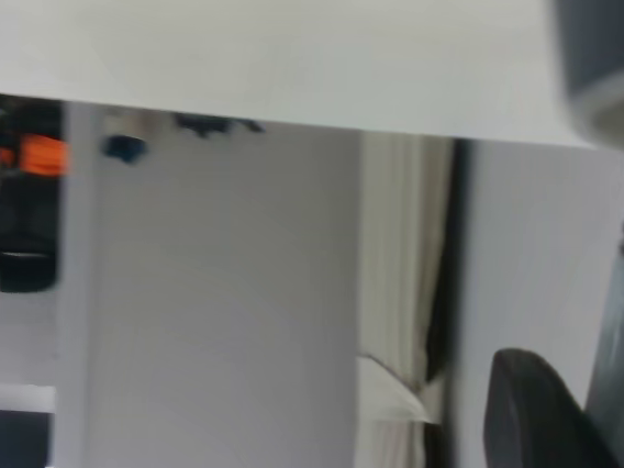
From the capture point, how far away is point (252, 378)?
1399 millimetres

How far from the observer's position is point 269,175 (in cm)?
143.5

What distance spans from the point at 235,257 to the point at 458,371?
0.56m

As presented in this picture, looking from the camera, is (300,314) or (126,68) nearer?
(126,68)

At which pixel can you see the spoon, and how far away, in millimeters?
(622,349), 113 millimeters

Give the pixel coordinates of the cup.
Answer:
(603,41)

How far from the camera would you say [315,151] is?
4.721ft

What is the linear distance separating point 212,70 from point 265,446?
108.9 cm

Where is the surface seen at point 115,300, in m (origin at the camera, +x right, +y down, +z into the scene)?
(-0.413, 0.141, 1.418)

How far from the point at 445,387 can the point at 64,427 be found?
0.80 m

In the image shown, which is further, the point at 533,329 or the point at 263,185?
the point at 263,185

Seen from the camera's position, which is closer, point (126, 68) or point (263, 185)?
point (126, 68)

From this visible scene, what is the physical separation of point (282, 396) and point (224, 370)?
0.13m

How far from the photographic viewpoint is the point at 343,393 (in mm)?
1392

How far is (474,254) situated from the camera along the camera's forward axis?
1.03 metres

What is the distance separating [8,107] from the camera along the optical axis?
3.17 meters

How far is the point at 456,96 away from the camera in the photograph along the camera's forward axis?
462mm

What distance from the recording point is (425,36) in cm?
34.4

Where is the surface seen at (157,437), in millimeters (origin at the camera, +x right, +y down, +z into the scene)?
(-320, 423, 1393)
